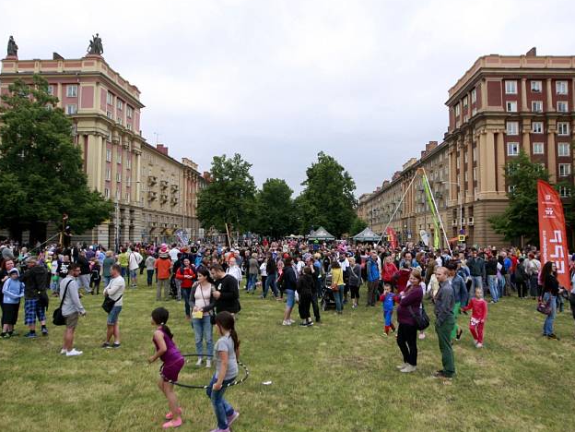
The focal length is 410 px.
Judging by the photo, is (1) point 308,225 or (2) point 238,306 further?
(1) point 308,225

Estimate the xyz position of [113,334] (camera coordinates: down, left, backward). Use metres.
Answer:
(2.86, 4.19, -9.96)

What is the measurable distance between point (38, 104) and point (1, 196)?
9857 mm

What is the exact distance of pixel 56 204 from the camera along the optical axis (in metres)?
40.1

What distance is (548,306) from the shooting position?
1038cm

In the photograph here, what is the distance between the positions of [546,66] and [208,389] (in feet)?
192

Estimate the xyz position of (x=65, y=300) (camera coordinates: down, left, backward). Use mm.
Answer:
(1787, 4679, -8752)

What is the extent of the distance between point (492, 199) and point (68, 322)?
49258 millimetres

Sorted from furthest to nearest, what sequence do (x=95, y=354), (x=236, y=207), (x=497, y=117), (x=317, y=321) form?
(x=236, y=207), (x=497, y=117), (x=317, y=321), (x=95, y=354)

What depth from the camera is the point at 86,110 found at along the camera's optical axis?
169 ft

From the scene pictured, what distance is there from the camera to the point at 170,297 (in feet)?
56.5

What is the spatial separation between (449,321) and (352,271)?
318 inches

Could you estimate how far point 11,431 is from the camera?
217 inches

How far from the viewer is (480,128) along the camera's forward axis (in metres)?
49.5

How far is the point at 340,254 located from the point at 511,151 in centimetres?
4029

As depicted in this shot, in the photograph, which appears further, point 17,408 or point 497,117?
point 497,117

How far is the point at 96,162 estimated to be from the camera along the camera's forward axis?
169ft

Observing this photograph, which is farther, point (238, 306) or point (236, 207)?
point (236, 207)

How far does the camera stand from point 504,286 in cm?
1967

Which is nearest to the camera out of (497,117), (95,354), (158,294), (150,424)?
(150,424)

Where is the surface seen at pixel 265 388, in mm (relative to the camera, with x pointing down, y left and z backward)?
(2954, 367, -7006)

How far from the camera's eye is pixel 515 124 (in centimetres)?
4913

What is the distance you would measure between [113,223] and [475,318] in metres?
53.1
